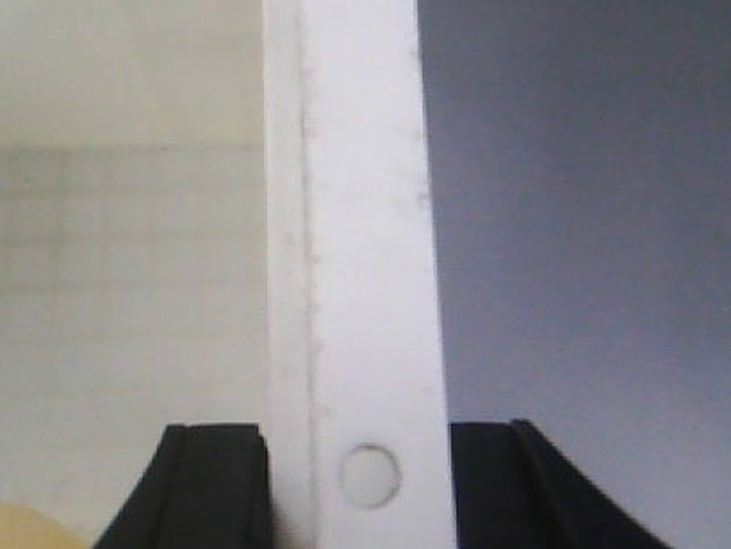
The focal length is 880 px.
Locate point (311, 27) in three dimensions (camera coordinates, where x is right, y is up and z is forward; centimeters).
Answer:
(-0.7, 3.2, 11.3)

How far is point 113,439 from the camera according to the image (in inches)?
18.31

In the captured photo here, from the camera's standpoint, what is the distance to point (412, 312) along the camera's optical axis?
10.5cm

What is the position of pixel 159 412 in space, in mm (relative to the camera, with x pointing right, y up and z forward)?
(-109, -73, 469)

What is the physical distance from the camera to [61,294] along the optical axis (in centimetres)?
53.6

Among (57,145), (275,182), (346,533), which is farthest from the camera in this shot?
(57,145)

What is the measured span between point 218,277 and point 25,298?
0.181m

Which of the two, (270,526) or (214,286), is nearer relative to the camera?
(270,526)

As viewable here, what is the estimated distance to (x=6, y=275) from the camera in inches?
20.29

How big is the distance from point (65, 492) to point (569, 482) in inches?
17.30

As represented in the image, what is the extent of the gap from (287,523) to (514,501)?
2.8cm

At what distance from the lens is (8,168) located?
0.556 meters

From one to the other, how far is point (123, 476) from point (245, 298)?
227 mm

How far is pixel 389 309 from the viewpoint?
0.104 meters

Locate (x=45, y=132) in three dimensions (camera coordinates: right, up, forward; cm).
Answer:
(-20.1, 8.9, 55.0)

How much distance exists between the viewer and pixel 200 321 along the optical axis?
0.614 m

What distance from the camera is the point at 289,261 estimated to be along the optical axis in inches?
4.68

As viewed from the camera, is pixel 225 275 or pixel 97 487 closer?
pixel 97 487

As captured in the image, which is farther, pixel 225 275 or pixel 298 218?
pixel 225 275

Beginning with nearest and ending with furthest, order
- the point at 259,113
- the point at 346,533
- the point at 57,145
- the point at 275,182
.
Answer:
the point at 346,533 < the point at 275,182 < the point at 259,113 < the point at 57,145

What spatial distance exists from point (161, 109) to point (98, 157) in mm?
84

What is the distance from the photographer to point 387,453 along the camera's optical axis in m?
0.097
